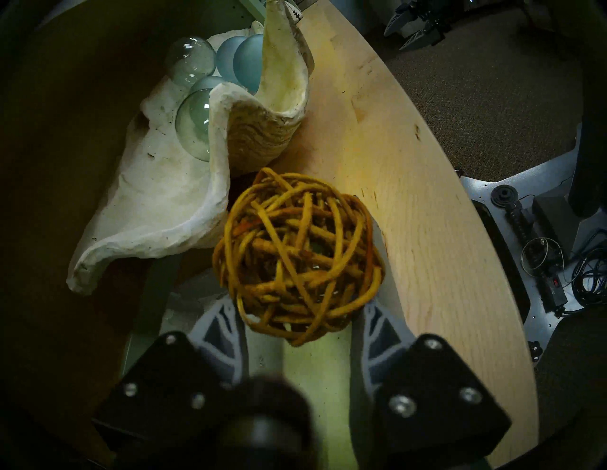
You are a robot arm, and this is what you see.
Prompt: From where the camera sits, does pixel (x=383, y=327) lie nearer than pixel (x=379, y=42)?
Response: Yes.

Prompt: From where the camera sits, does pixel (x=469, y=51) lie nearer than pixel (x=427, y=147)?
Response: No.

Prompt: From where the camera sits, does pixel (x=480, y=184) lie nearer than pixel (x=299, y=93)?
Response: No.

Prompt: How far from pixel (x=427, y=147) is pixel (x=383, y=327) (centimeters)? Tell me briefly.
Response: Close to 19.1 cm.

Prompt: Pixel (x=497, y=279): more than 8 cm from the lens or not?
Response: Yes.

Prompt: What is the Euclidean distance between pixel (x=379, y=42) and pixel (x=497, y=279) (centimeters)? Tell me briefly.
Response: approx 269.6 cm

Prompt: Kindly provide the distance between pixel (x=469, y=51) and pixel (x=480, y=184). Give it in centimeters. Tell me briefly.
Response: Straight line: 122.7 cm.

